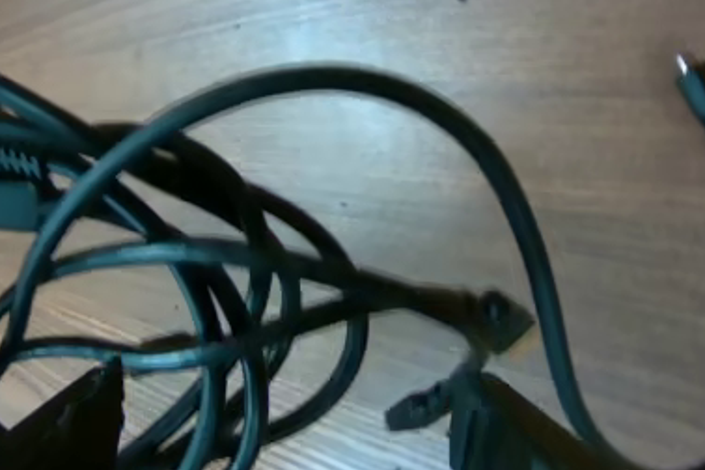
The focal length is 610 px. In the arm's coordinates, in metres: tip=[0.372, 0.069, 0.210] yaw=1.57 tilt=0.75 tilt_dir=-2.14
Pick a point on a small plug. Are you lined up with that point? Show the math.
Small plug: pixel (700, 84)
Spot straight below the gripper: (600, 239)
Gap right in the image ≈ 0.036 m
Gap up in the image ≈ 0.066 m
Image right, in the arm's axes = (cos(yaw), sin(yaw)) = (cos(1.57), sin(1.57)) = (0.001, 1.000)
Image up, in the arm's axes = (-sin(yaw), cos(yaw)) = (-1.000, 0.001)
Move = gap right × image right + gap up × image up = 0.036 × (0.001, 1.000) + 0.066 × (-1.000, 0.001) = (-0.066, 0.036) m
New position = tip + move = (0.372, 0.069) + (-0.066, 0.036) = (0.306, 0.105) m
Distance to move = √((-0.066)² + 0.036²) = 0.075 m
Lined up (within 0.02 m)? 0.075 ≥ 0.02, so no
